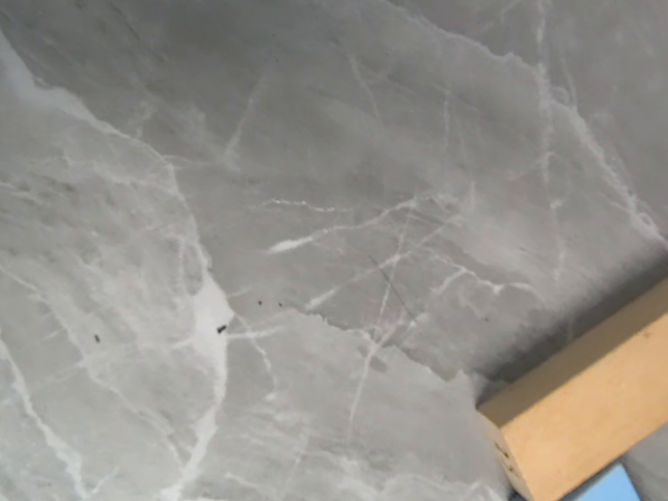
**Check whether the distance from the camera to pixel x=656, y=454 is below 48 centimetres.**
Yes.

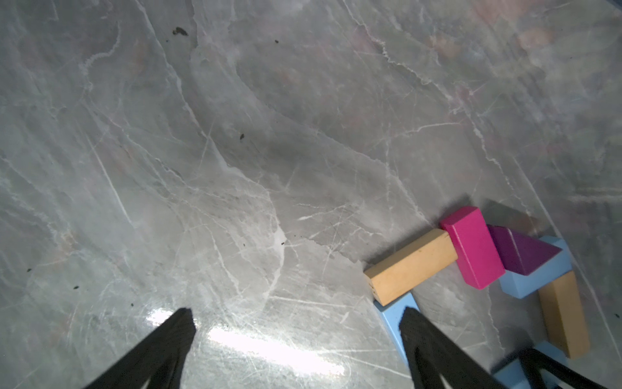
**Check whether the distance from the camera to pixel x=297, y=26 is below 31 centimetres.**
Yes.

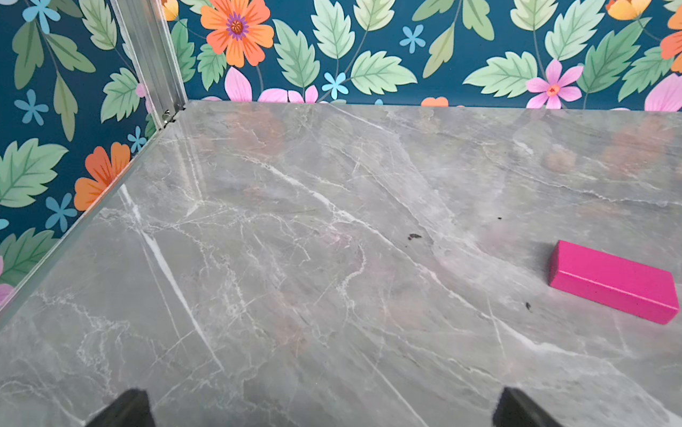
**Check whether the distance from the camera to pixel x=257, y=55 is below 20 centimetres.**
No.

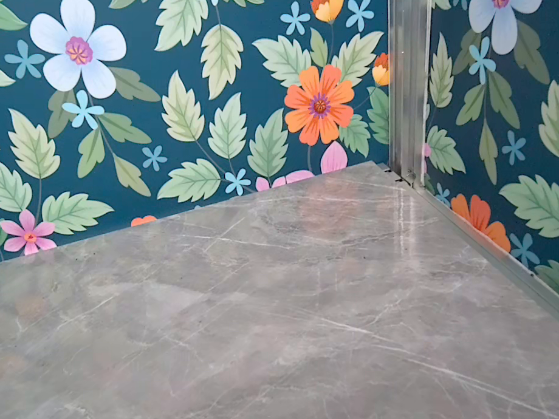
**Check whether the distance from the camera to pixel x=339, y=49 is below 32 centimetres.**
No.

